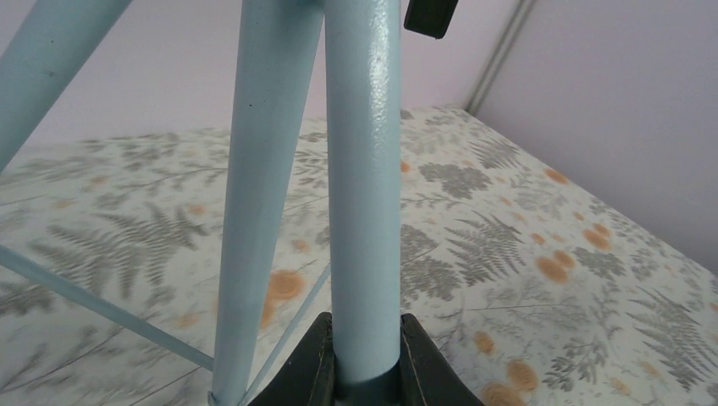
The distance from the camera to the music stand seen at (364, 169) comes out to 0.066 m.
In camera coordinates, the spot at (82, 268) has a depth of 0.276 m.
The estimated depth of the spot at (593, 279) from the camera is 0.457 m.
The music stand seen at (364, 169) lies at a distance from the spot at (332, 380) of about 0.036 m.
Relative to the spot at (408, 56), the spot at (473, 90) is further back by 0.204 m.
